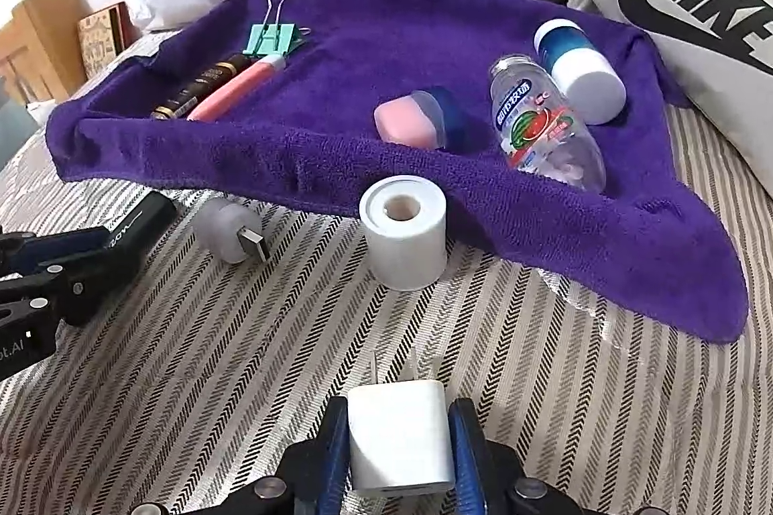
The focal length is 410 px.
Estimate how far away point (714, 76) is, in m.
0.161
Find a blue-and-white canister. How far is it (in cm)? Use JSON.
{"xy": [580, 70], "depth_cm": 16.7}
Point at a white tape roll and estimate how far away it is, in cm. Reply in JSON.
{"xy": [401, 212], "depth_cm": 13.8}
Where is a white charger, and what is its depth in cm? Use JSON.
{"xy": [397, 424], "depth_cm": 10.1}
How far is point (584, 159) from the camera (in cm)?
14.3
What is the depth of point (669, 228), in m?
0.112
